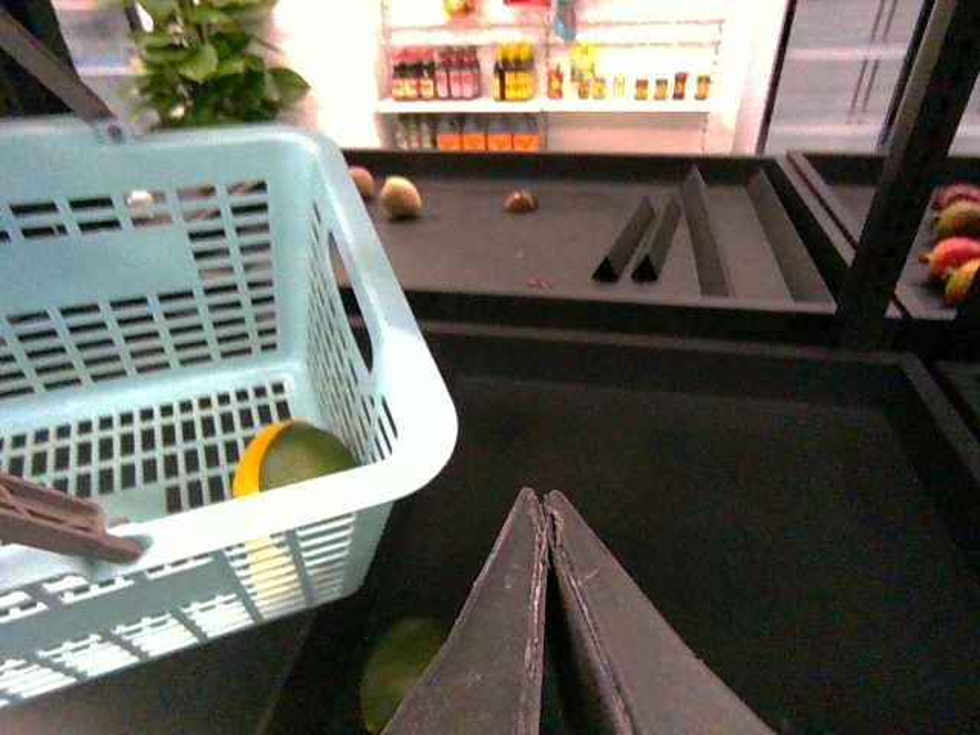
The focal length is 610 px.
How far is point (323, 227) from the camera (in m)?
0.376
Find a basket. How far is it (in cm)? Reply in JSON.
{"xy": [175, 317], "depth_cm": 45.3}
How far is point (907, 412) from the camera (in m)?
0.692
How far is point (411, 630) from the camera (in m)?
0.475
